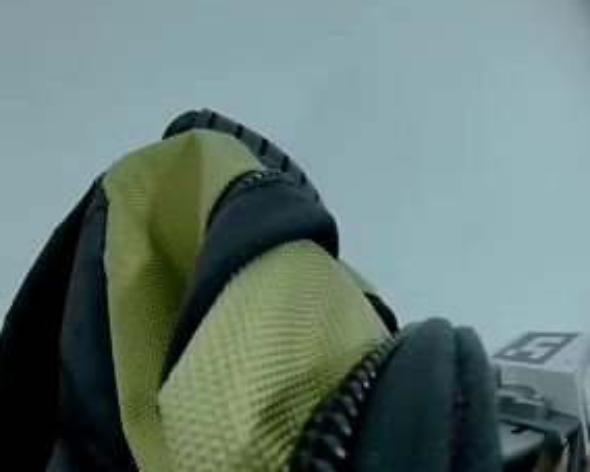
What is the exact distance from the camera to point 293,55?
0.573 m

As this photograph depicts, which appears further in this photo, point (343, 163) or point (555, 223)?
point (555, 223)

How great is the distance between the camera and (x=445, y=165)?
636 millimetres

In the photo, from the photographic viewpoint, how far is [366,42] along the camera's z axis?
1.994 feet

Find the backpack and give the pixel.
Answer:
(239, 412)

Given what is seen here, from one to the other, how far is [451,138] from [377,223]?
0.268 meters

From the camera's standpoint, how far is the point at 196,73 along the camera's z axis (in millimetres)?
531

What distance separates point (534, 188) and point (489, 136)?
8.80 inches

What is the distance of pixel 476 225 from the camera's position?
65.4cm

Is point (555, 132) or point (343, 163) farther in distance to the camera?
point (555, 132)

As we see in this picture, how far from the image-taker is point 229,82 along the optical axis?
544 mm

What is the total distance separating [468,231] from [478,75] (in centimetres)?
38.6

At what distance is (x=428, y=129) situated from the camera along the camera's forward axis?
24.93 inches

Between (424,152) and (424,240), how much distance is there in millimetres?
183

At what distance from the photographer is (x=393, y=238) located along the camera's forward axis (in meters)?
0.609

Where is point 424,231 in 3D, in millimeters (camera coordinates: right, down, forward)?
(265, -17, 621)

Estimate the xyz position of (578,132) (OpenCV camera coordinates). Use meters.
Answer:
(0.876, -0.401, 0.789)
